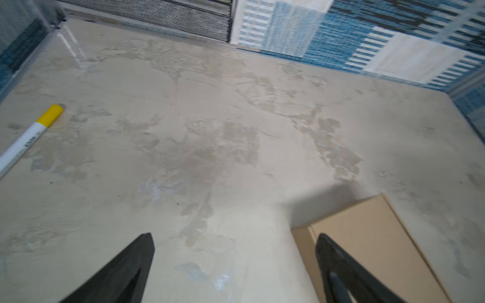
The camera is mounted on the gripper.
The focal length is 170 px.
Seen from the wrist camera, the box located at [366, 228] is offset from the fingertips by nineteen centimetres to the right.
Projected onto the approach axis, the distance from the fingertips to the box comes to eleven centimetres.
